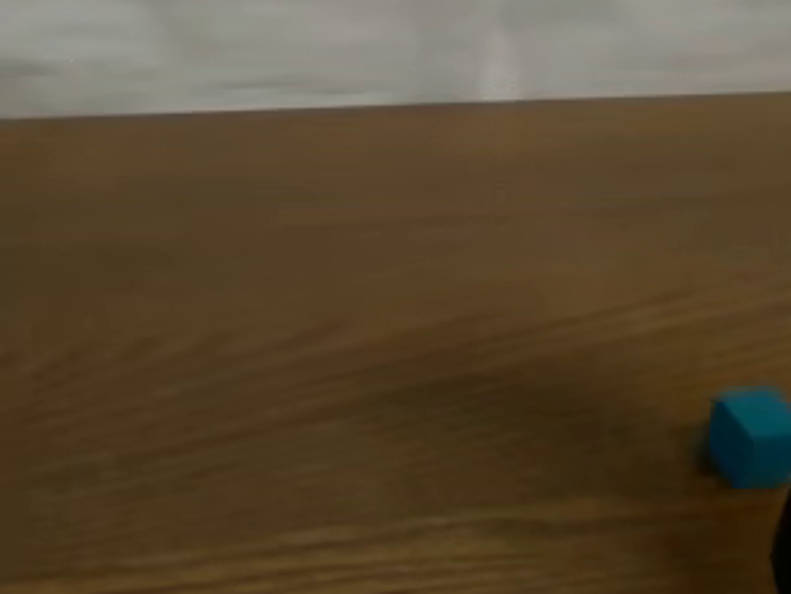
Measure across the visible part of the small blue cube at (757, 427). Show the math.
Actual size: about 3.9 cm
Edges: (757, 387), (757, 487)
Size in pixels = 487 - 387 = 100 px
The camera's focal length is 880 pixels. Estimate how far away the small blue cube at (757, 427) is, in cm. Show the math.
Depth = focal length * actual size / size in pixels = 880 * 3.9 / 100 = 34.3 cm
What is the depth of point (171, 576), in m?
0.298
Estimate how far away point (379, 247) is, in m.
0.491
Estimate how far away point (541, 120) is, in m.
0.663
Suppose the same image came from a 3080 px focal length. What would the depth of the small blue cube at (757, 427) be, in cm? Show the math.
Depth = focal length * actual size / size in pixels = 3080 * 3.9 / 100 = 120.1 cm
